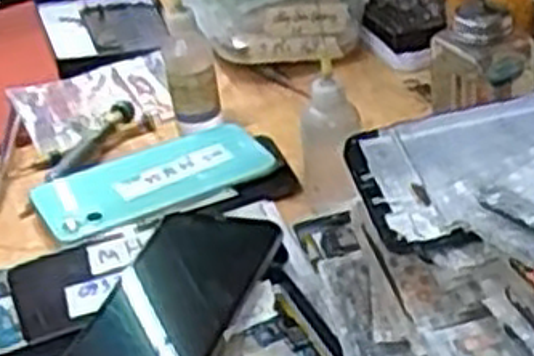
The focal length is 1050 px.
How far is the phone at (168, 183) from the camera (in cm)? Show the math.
Edge pixels: (40, 222), (264, 146)
True span across the line of sight ≈ 15.5 cm
Span in pixels = √((264 - 40)² + (222 - 146)²) = 237 px
Distance = focal length × true span / span in pixels = 1050 × 15.5 / 237 = 68.7 cm
